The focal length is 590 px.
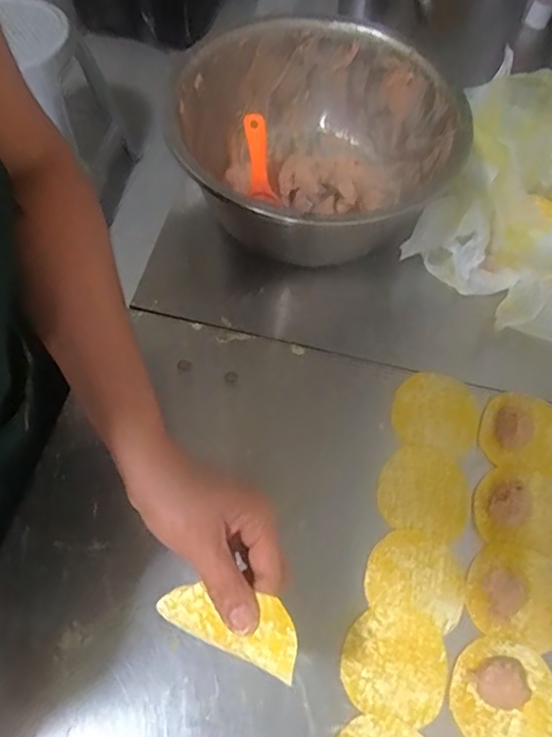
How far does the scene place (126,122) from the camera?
172.4 cm

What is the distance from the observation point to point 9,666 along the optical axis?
0.436 m

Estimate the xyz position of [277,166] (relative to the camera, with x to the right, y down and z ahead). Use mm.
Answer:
(2, -228, 662)

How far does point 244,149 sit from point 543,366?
42.1 cm

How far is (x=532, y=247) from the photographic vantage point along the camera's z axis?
24.09 inches

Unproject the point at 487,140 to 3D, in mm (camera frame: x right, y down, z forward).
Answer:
(269, -290, 745)

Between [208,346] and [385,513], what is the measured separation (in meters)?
0.230

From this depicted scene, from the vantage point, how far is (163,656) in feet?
1.483

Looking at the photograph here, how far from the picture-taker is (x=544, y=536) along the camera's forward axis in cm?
49.6

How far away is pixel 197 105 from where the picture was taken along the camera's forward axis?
2.047 feet

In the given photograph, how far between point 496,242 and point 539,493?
274 mm

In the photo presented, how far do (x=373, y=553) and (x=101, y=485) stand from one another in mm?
237

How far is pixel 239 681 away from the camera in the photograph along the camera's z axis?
17.48 inches

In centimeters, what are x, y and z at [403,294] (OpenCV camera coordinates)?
(13.4, -7.8, 61.8)

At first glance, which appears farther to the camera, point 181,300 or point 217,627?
point 181,300

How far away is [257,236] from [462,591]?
0.384 meters

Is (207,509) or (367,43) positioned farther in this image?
(367,43)

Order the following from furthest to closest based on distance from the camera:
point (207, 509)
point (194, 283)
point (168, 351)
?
point (194, 283) → point (168, 351) → point (207, 509)

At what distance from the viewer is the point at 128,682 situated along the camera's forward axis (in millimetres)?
441

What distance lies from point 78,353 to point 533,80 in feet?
2.110

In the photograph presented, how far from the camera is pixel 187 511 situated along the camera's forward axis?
33.4 cm

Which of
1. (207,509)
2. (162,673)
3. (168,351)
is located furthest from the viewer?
(168,351)
